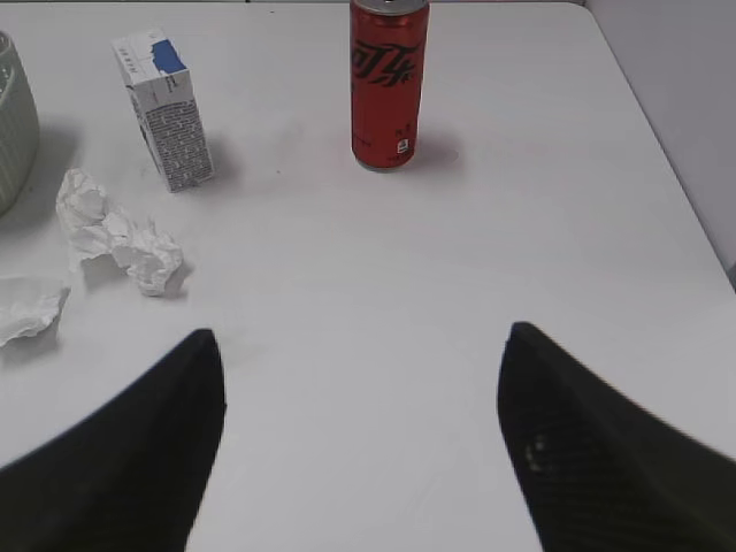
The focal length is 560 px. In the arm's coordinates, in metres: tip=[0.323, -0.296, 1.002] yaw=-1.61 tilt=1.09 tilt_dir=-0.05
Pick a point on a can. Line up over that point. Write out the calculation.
Can: at (389, 83)
Where the gripper would land: below the picture
Error right in the picture ≈ 0.026 m
Error up in the picture ≈ 0.295 m
Picture right, in the arm's axes = (cos(yaw), sin(yaw)) = (cos(-1.61), sin(-1.61)) = (-0.039, -0.999)
Picture up, in the arm's axes = (-sin(yaw), cos(yaw)) = (0.999, -0.039)
Move = error right · picture right + error up · picture up = 0.026 · (-0.039, -0.999) + 0.295 · (0.999, -0.039) = (0.294, -0.037) m
Goal = tip + move = (0.323, -0.296) + (0.294, -0.037) = (0.617, -0.333) m
Length of the move = √(0.294² + (-0.037)²) = 0.296 m
Lined up already (within 0.02 m)? 0.296 ≥ 0.02, so no
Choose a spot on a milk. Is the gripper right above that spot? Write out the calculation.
Milk: at (165, 108)
Where the gripper would land: below the picture
Error right in the picture ≈ -0.133 m
Error up in the picture ≈ 0.279 m
Picture right, in the arm's axes = (cos(yaw), sin(yaw)) = (cos(-1.61), sin(-1.61)) = (-0.039, -0.999)
Picture up, in the arm's axes = (-sin(yaw), cos(yaw)) = (0.999, -0.039)
Move = error right · picture right + error up · picture up = -0.133 · (-0.039, -0.999) + 0.279 · (0.999, -0.039) = (0.284, 0.122) m
Goal = tip + move = (0.323, -0.296) + (0.284, 0.122) = (0.607, -0.174) m
Length of the move = √(0.284² + 0.122²) = 0.309 m
Lined up (within 0.02 m)? 0.309 ≥ 0.02, so no
